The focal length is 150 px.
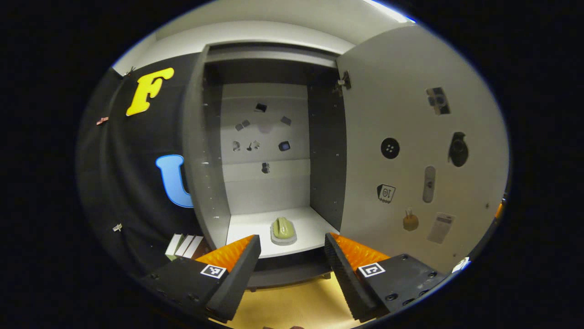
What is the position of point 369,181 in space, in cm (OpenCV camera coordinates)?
(16.6, 3.6, 27.6)

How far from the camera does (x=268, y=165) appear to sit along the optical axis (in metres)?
0.587

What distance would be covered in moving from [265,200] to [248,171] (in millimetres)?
157

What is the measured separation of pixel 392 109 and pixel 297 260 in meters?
0.632

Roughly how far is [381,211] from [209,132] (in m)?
0.487

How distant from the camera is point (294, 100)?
0.588m

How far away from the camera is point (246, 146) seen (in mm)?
560

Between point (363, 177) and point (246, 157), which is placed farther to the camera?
point (246, 157)

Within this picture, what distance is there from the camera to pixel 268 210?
1.982 ft

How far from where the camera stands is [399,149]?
0.200 metres

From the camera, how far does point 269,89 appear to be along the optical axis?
0.551 meters

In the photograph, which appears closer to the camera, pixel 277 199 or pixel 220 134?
pixel 220 134

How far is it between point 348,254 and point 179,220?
0.825 m

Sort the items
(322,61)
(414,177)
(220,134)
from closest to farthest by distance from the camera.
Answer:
1. (414,177)
2. (322,61)
3. (220,134)

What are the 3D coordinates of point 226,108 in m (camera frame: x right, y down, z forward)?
(-0.265, -0.270, 0.514)

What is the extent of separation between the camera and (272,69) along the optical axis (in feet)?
1.220

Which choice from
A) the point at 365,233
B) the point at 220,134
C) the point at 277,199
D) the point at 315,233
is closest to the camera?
the point at 365,233

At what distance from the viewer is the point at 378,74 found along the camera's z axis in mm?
204

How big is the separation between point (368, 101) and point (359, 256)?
312mm

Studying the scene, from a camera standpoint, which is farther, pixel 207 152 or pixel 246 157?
pixel 246 157

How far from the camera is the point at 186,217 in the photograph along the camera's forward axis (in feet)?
1.894

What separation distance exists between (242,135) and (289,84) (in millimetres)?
338

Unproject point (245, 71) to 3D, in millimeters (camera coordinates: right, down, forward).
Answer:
(-148, -353, 362)
